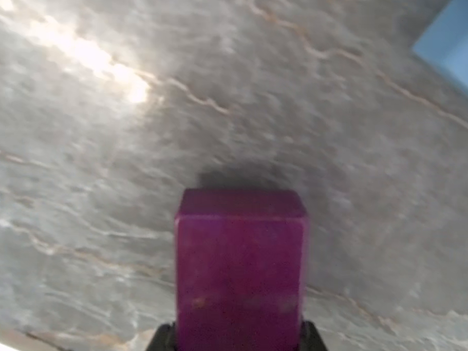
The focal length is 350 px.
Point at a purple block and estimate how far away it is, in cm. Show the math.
Pixel: (242, 232)
Edges: (176, 313), (301, 313)
Span in the image = 301 - 176 = 125 px
True span ≈ 2.8 cm
Depth = focal length * true span / span in the image = 350 * 2.8 / 125 = 7.8 cm
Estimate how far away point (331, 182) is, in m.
0.09
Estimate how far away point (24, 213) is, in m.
0.10
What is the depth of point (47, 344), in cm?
12.2
